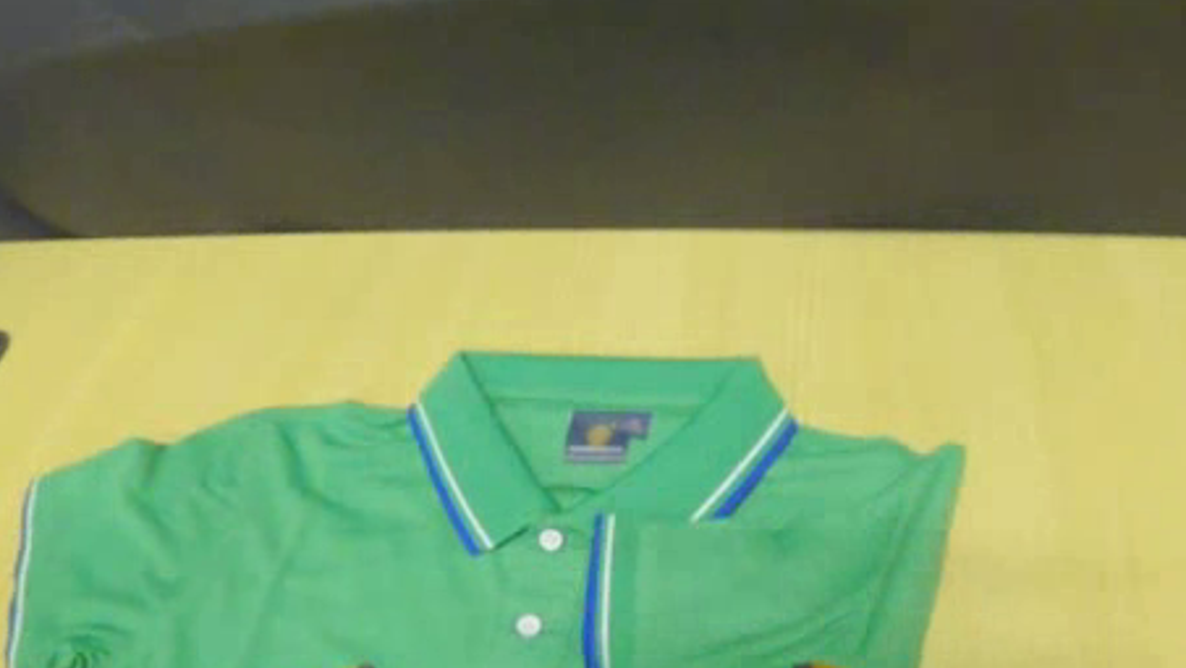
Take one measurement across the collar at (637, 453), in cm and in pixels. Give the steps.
Physical span ≈ 15.8 cm
Edges: (422, 453), (778, 453)
Apparent span = 778 − 422 = 356 px
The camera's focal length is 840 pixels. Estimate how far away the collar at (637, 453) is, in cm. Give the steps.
Depth = focal length × physical span / apparent span = 840 × 15.8 / 356 = 37.3 cm
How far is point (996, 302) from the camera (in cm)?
41.2
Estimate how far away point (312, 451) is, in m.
0.391
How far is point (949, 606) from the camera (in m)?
0.285
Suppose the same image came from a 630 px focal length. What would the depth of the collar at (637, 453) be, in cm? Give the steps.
Depth = focal length × physical span / apparent span = 630 × 15.8 / 356 = 28.0 cm
